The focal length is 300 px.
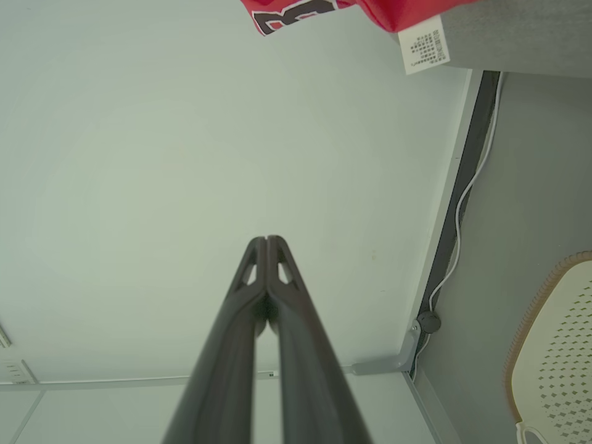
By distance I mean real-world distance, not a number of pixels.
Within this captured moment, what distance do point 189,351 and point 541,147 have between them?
0.888 m

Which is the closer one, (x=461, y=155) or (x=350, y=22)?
(x=350, y=22)

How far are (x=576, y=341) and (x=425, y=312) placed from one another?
0.425 metres

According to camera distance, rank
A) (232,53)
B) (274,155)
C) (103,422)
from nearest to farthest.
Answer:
(232,53) → (274,155) → (103,422)

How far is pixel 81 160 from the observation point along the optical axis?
1.749 ft

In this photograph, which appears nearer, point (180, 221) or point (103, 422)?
point (180, 221)

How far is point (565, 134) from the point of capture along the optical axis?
485mm

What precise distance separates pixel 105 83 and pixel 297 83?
1.103 feet

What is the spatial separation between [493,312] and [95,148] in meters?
0.846

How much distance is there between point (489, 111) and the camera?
610 mm

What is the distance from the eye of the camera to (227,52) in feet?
1.625

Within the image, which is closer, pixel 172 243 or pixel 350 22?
pixel 350 22

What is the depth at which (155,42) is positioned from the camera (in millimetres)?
466

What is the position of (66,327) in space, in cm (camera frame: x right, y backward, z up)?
(-59.2, -71.3, -27.5)

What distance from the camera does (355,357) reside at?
3.033ft

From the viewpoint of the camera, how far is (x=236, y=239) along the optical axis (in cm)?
67.4

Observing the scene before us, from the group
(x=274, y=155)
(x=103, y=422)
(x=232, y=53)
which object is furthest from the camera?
(x=103, y=422)

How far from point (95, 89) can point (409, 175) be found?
0.626 metres

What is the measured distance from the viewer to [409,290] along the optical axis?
82.7 centimetres

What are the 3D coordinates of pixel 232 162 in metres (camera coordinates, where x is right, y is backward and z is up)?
(-0.124, -0.591, 0.118)

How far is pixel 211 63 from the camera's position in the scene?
49.9 centimetres

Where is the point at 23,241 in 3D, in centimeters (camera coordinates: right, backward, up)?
(-59.5, -58.8, -4.3)

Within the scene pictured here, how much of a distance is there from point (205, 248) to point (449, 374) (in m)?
0.688
